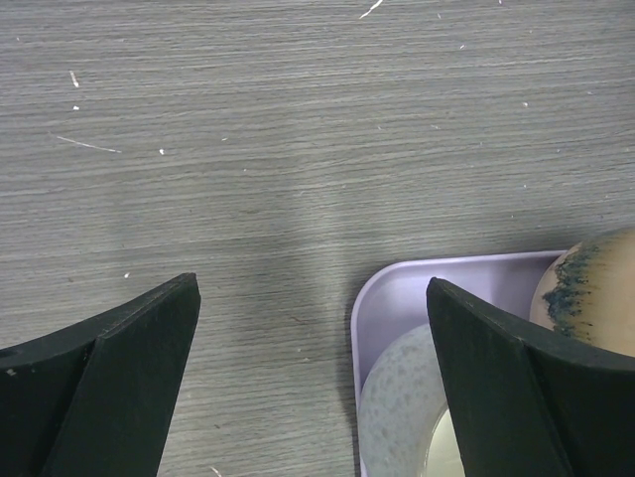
For alignment with the tray at column 389, row 308, what lateral step should the arm take? I need it in centimetres. A rough figure will do. Tell me briefly.
=> 4 centimetres right.
Give me the depth of the tray at column 389, row 308. I need it in centimetres. A rough figure will do. Tell me briefly.
=> 22 centimetres, roughly.
